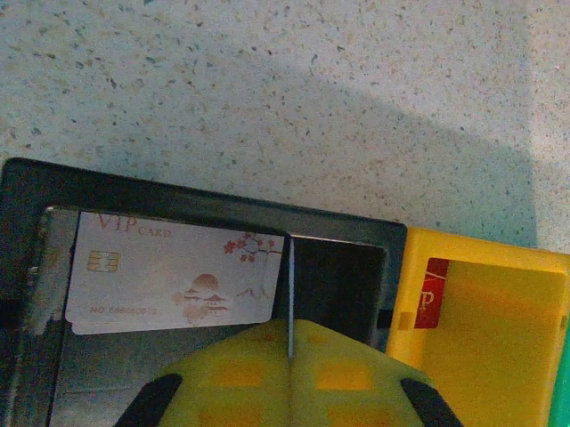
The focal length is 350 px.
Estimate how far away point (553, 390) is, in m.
0.18
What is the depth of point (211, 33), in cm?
16.6
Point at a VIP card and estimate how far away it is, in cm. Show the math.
Pixel: (169, 286)
Opposite edges: (71, 271), (273, 297)
Size in pixels = sqrt((273 - 71)**2 + (297 - 271)**2) = 204 px
True size ~ 9.4 cm
Distance = focal length * true size / size in pixels = 350 * 9.4 / 204 = 16.1 cm
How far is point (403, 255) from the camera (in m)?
0.13
